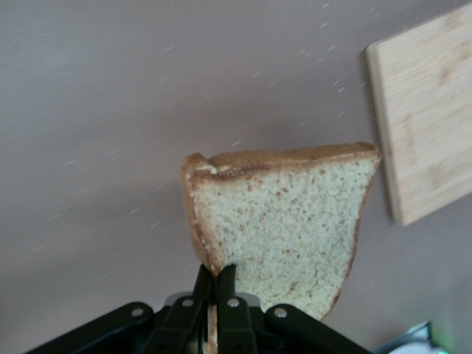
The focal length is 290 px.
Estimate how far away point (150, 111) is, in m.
0.27
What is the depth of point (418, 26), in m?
0.30
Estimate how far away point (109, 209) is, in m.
0.29
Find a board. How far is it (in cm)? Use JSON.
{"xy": [420, 66], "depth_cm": 31.0}
